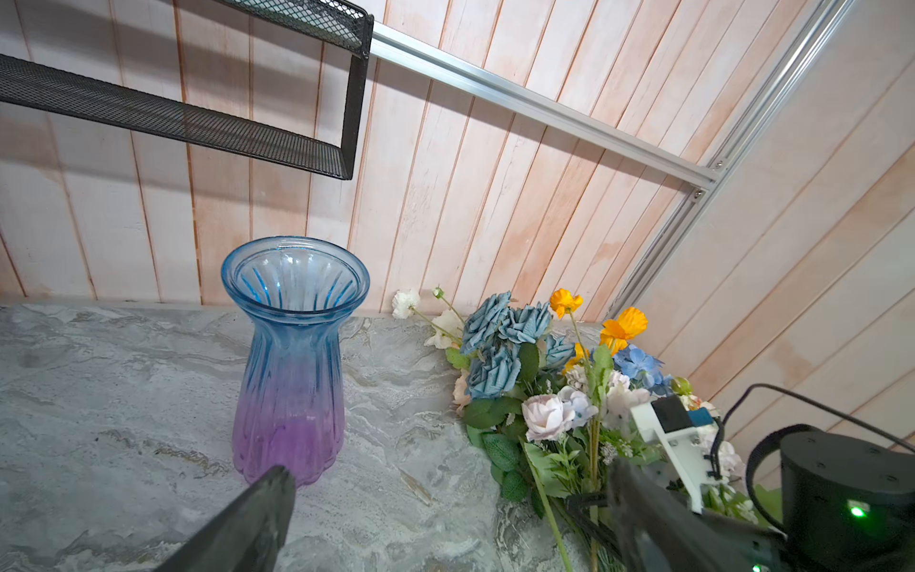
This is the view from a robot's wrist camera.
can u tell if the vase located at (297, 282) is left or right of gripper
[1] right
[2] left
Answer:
[2]
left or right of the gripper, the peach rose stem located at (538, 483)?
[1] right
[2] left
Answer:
[1]
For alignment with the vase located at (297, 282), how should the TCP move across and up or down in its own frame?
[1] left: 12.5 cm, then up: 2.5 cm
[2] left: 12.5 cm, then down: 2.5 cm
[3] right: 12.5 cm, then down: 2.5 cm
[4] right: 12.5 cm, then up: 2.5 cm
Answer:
[2]
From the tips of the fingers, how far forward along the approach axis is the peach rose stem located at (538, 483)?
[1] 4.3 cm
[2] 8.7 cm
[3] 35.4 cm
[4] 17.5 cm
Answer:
[4]
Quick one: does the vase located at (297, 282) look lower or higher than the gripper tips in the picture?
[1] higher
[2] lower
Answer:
[1]
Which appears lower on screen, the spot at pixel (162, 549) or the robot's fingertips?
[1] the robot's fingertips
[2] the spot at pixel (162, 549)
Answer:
[2]
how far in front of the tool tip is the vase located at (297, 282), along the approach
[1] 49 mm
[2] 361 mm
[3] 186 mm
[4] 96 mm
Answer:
[3]
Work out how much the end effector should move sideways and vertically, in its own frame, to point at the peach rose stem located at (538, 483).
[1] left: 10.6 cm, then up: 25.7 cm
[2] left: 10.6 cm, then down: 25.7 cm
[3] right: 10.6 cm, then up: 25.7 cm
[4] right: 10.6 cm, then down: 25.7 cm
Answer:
[4]
